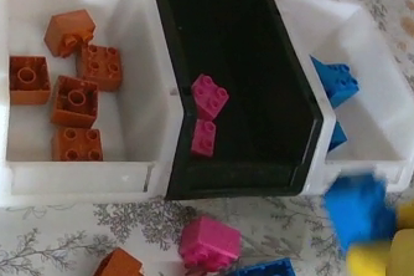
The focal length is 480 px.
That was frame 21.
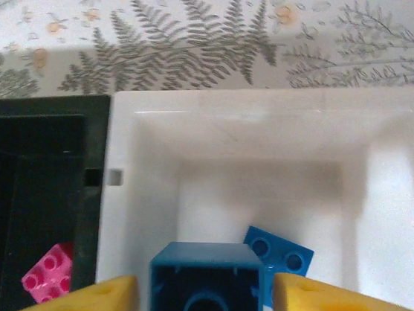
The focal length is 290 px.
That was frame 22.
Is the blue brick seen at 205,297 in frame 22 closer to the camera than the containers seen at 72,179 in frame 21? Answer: yes
